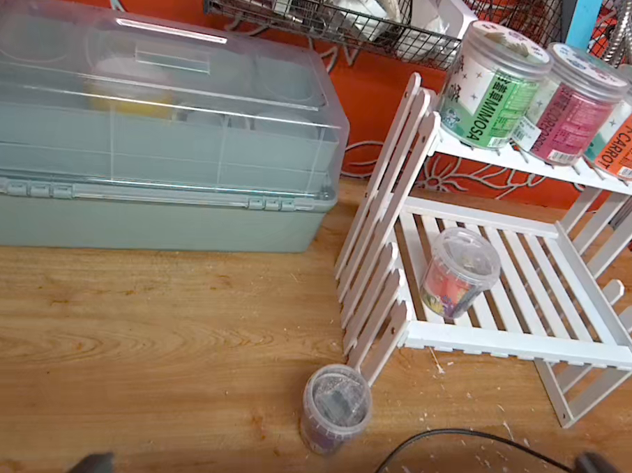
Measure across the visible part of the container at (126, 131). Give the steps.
True size: about 26.3 cm
Opposite edges: (116, 247), (154, 19)
Size in pixels = sqrt((154 - 116)^2 + (247 - 19)^2) = 231 px
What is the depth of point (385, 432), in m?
0.52
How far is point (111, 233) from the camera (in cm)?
56.1
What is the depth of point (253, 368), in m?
0.53
